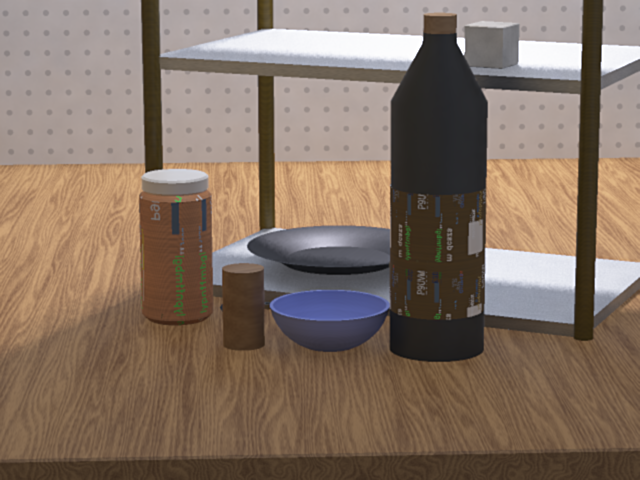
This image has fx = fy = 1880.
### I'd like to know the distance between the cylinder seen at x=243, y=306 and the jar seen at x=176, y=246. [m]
Roughly 0.1 m in a straight line.

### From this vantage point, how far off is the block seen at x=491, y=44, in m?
1.8 m from the camera.

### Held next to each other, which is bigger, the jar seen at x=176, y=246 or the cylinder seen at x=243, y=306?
I'd go with the jar.

